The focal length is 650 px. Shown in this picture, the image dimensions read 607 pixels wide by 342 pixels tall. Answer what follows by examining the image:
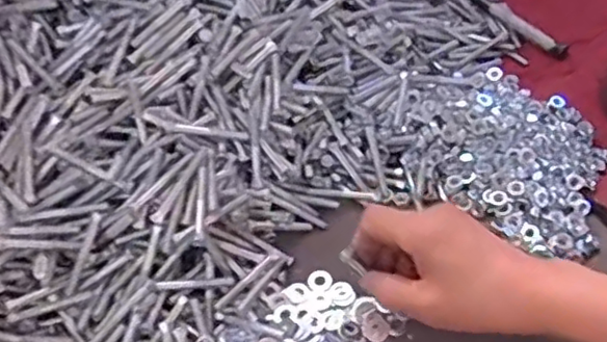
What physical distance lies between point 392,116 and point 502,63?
5.84 inches

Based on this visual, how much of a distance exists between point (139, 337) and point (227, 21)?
0.253 m

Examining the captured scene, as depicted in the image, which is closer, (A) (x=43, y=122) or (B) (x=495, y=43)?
(A) (x=43, y=122)

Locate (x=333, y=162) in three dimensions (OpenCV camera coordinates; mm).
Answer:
(25, -6, 525)

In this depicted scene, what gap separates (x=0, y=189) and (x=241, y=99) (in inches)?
6.91

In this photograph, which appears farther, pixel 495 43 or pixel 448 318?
pixel 495 43

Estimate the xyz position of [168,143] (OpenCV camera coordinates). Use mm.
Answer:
(-93, -18, 493)

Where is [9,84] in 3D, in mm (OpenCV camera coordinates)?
(-210, -61, 527)

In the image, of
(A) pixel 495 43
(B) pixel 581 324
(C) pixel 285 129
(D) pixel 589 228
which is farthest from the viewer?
(A) pixel 495 43

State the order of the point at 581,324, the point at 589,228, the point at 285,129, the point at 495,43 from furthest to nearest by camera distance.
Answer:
the point at 495,43 > the point at 285,129 > the point at 589,228 > the point at 581,324

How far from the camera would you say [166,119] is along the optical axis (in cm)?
50.1

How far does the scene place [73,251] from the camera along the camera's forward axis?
1.585 ft

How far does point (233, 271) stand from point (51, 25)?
24.1 centimetres

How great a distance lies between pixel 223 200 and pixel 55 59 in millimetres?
177

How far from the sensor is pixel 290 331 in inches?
17.07

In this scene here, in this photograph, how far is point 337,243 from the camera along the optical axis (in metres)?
0.504

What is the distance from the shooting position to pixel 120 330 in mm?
450

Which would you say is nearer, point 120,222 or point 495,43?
point 120,222

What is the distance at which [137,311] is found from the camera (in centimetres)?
44.3

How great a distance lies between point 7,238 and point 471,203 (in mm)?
325

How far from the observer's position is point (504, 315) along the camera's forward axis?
1.171 ft

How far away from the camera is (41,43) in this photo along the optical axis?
0.551 metres

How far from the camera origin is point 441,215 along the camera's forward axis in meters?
0.373
